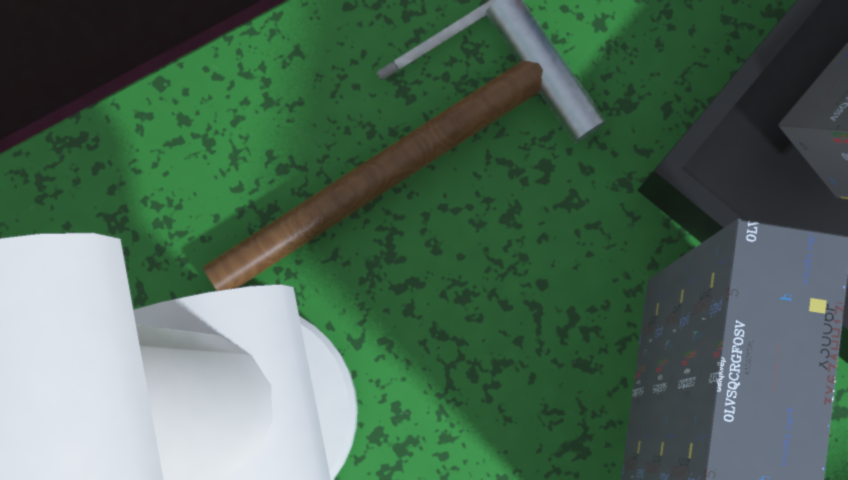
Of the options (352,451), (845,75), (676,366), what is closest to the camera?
(676,366)

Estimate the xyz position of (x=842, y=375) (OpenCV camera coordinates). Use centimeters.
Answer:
(28.4, 9.2, 97.8)

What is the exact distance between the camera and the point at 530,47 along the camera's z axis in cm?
98.2

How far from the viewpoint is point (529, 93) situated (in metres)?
0.984

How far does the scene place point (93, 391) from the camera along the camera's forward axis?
1.672 feet

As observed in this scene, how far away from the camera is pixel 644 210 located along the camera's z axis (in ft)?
3.259

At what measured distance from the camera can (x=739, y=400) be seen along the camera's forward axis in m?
0.694

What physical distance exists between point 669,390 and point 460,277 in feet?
0.678

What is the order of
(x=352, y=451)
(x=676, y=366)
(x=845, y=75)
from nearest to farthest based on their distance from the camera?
1. (x=676, y=366)
2. (x=845, y=75)
3. (x=352, y=451)

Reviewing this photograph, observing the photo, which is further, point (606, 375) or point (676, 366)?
point (606, 375)

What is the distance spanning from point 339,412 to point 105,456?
43.8 cm

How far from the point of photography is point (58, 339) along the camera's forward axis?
50.3cm

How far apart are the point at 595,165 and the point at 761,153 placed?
0.115m

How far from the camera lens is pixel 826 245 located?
704 millimetres

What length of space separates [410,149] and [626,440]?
0.802 ft

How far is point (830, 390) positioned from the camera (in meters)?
0.694

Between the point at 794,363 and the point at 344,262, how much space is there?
37.7cm

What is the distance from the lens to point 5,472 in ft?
1.595

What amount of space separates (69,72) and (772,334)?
1.229 metres

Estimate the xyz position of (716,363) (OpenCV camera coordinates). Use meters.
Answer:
(0.143, 0.060, 0.702)

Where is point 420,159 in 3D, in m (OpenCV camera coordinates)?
(-0.002, -0.055, 0.975)

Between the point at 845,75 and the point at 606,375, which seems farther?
the point at 606,375
